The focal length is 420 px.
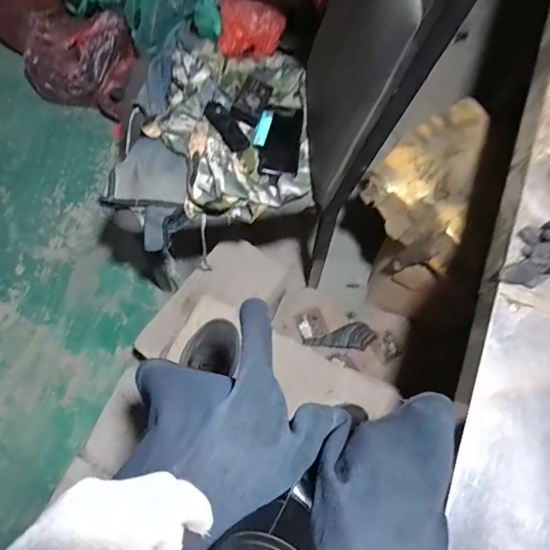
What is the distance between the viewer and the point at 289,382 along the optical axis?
0.936m

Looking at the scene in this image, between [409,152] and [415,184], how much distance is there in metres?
0.080

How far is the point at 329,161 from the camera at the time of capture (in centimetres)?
81.2

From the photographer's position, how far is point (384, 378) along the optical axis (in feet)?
3.732

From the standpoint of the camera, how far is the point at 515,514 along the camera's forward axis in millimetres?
460

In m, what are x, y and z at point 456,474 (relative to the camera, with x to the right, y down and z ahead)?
(0.197, 0.222, 0.475)

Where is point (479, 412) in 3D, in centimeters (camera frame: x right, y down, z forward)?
(22.8, 15.8, 49.7)

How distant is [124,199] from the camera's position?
79.9 cm

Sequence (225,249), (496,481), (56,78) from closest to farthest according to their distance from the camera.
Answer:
(496,481), (225,249), (56,78)

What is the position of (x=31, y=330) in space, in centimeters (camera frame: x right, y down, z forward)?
(-72.1, 16.5, 114.9)

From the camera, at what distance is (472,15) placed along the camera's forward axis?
1585mm

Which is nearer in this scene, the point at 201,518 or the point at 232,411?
the point at 201,518

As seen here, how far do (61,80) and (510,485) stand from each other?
153.0 centimetres

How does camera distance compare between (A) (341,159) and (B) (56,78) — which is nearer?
(A) (341,159)

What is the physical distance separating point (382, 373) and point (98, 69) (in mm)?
1277

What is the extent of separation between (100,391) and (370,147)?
0.962 meters

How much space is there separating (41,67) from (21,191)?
38.9cm

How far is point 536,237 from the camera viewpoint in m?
0.562

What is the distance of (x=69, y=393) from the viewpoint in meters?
1.124

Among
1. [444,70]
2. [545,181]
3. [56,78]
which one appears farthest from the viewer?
[444,70]

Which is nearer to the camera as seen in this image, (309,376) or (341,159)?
(341,159)

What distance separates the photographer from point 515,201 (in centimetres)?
60.7

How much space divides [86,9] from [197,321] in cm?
114.6
